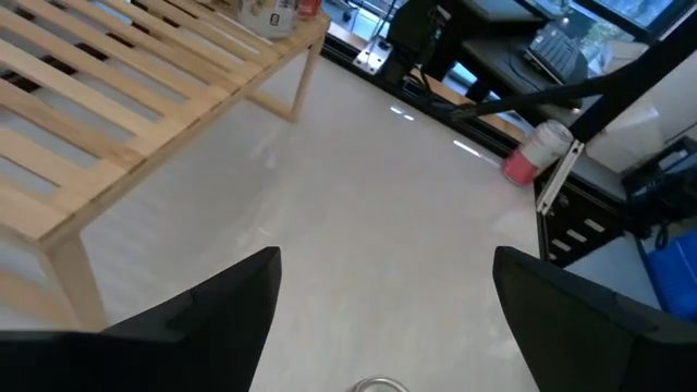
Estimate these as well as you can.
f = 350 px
When the wooden strip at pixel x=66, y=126 is dragged toward the photo's centre, which side of it trails, left or right?
[A] right
[B] left
B
If the wooden strip were removed, would the number of items to the right of the gripper, from the camera's view, go down?
[A] yes
[B] no
B
